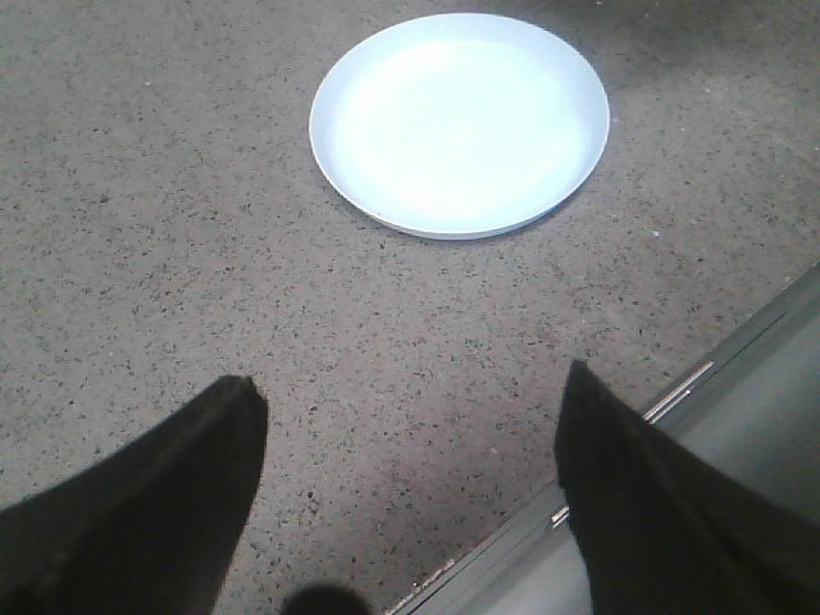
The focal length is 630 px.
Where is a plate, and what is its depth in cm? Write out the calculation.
Pixel: (459, 122)
Endpoints: (310, 141), (607, 111)
Size in pixels = sqrt((607 - 310)**2 + (141 - 111)**2) = 299 px
Physical size ~ 18.2 cm
Distance = focal length * physical size / size in pixels = 630 * 18.2 / 299 = 38.3 cm
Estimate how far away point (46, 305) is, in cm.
36.2
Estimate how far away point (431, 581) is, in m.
0.275
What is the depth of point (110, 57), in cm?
47.2
